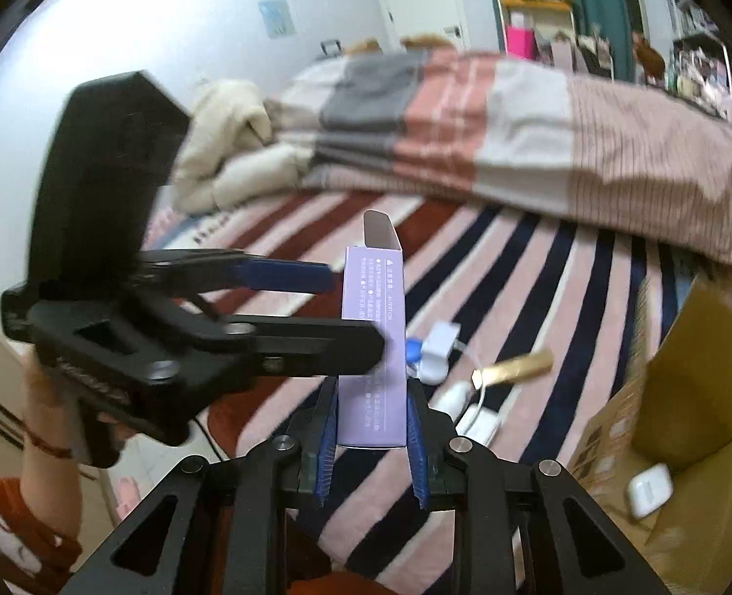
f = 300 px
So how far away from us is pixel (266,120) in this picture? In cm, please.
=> 62.5 cm.
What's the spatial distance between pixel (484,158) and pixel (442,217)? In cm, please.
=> 12.7 cm.
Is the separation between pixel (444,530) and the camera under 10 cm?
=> No.
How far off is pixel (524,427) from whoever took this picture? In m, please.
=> 0.224 m.
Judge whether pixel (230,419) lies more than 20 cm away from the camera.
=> Yes.
